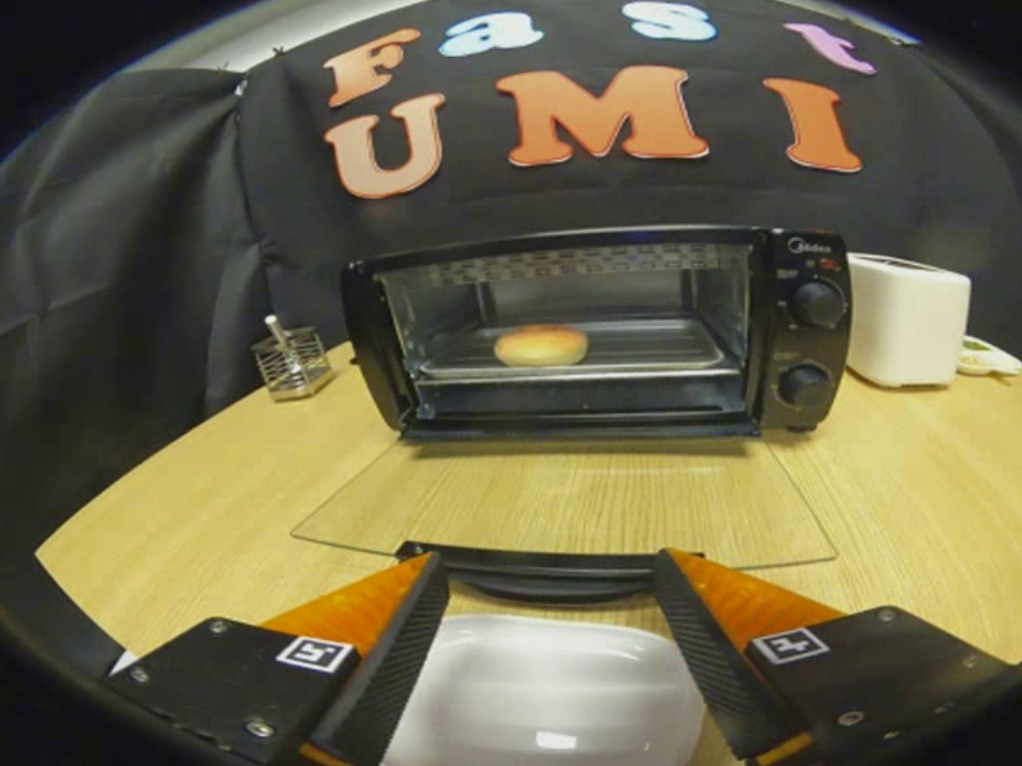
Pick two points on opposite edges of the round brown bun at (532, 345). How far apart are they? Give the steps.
Actual span ≈ 8.2 cm
Opposite edges: (494, 345), (588, 345)
Apparent span = 588 - 494 = 94 px
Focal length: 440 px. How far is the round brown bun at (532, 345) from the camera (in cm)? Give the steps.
Depth = focal length * actual span / apparent span = 440 * 8.2 / 94 = 38.4 cm
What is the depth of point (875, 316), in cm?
38.4
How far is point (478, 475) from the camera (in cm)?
35.1
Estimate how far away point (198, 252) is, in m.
0.852
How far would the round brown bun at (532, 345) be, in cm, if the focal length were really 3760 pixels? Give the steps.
Depth = focal length * actual span / apparent span = 3760 * 8.2 / 94 = 328.0 cm
